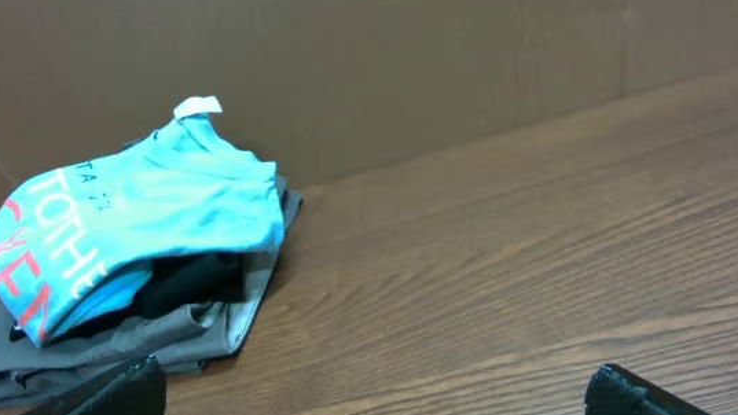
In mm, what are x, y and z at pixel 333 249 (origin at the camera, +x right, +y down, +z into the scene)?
(-37, 44, 466)

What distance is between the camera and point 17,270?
1.173 ft

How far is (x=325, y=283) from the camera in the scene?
41.6 cm

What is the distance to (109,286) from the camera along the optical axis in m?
0.343

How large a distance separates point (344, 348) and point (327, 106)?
13.09 inches

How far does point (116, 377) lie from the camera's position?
0.079 m

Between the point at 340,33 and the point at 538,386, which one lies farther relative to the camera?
the point at 340,33

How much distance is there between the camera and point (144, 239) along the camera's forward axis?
354 mm

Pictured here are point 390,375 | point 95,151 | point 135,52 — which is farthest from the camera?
point 95,151

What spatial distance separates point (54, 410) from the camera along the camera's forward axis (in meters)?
0.067

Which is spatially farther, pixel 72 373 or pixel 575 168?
pixel 575 168

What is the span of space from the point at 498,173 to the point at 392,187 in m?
0.128

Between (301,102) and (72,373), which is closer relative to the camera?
(72,373)

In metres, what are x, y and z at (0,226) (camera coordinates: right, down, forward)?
(-0.316, 0.016, 0.386)

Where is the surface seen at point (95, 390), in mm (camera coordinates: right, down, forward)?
(-46, 31, 74)

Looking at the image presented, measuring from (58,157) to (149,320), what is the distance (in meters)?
0.350

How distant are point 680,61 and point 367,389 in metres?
0.594

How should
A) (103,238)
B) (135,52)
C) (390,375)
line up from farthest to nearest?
(135,52) > (103,238) > (390,375)

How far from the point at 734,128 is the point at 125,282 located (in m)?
0.597

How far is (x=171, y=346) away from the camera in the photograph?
35.1cm

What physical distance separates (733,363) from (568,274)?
11.7cm

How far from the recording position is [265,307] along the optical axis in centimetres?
41.1

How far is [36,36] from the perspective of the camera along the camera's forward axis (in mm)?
507
